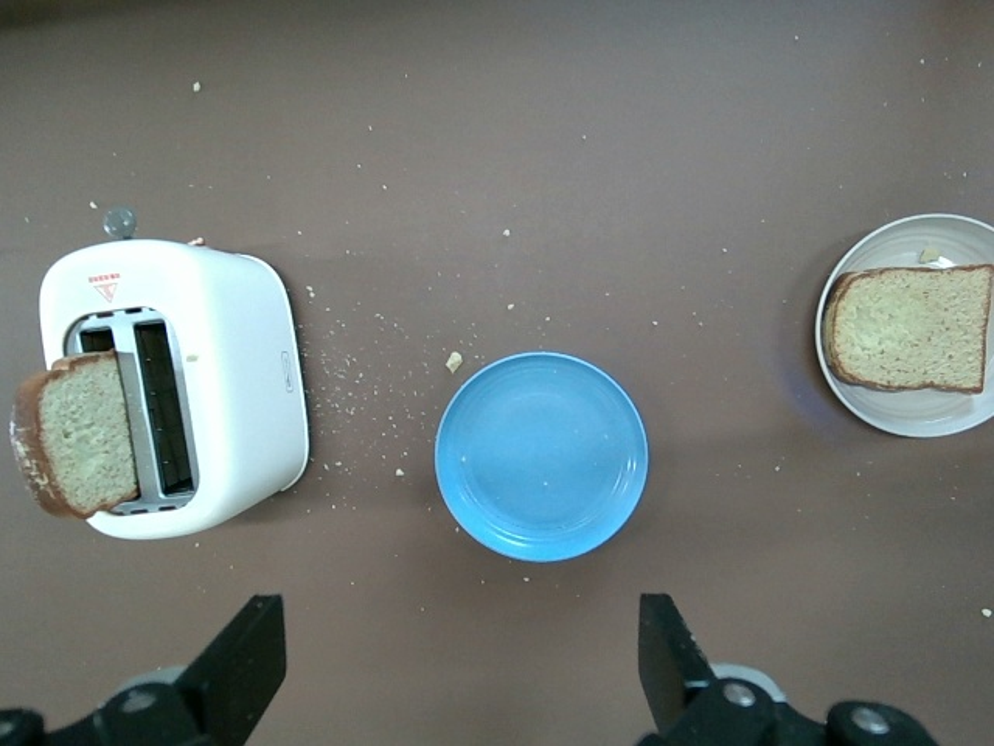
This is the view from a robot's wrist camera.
Operator: Someone sees this photo reflected in a mirror. Which half, right or left, should they look at to find the toaster?
Robot: right
Operator: Would you disagree or agree with calling it a mistake to say the toaster is right of the gripper from the camera's view?
Robot: agree
